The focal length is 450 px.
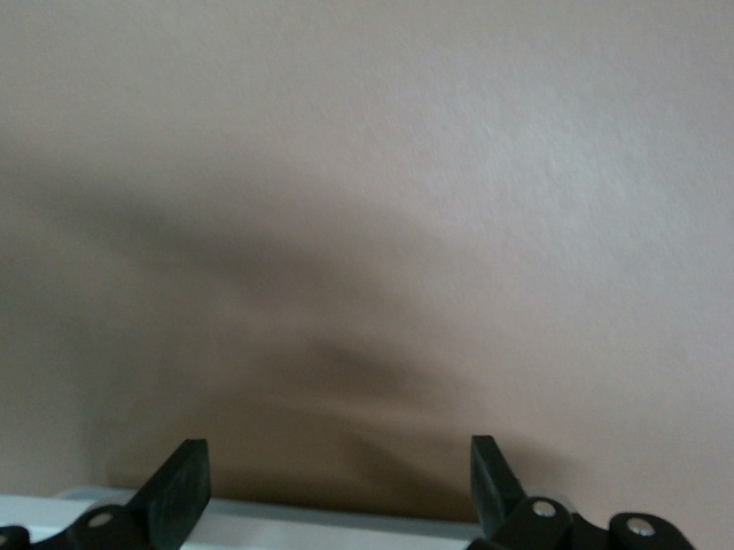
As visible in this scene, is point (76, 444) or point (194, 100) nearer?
point (194, 100)

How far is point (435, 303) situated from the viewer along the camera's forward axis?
0.20m

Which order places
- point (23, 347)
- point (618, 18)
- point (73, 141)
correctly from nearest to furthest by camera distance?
point (618, 18)
point (73, 141)
point (23, 347)

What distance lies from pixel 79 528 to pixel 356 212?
0.467 feet

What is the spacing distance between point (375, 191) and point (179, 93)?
0.10 metres

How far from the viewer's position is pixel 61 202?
205 mm

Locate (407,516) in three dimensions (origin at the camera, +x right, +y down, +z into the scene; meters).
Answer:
(0.019, 0.120, 0.224)

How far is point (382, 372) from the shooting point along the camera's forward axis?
8.26 inches

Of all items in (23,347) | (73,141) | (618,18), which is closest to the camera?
(618,18)

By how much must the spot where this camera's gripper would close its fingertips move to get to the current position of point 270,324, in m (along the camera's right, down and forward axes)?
(-0.037, -0.041, 0.045)

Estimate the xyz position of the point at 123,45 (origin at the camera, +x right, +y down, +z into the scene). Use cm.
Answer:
(-10.6, -10.1, 18.9)

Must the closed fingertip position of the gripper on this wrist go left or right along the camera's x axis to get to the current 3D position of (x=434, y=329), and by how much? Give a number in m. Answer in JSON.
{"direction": "right", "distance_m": 0.039}

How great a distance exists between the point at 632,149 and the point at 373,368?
0.15 meters

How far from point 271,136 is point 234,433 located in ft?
0.47

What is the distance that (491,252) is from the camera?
0.20 meters

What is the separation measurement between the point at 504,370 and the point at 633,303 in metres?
0.06

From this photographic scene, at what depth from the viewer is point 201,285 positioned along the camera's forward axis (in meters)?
0.21

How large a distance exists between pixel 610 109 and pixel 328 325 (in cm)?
15.1

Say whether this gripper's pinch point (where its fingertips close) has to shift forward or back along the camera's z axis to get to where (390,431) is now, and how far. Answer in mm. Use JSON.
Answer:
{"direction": "forward", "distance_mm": 51}

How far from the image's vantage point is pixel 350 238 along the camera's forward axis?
199mm

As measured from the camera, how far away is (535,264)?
19.5 cm

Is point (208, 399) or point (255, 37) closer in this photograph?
point (255, 37)

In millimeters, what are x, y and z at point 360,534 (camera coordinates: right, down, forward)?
(-4, 112, 194)

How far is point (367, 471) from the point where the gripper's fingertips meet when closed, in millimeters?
66

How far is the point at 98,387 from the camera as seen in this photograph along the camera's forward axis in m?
0.22

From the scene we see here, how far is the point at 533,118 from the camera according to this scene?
0.18 metres
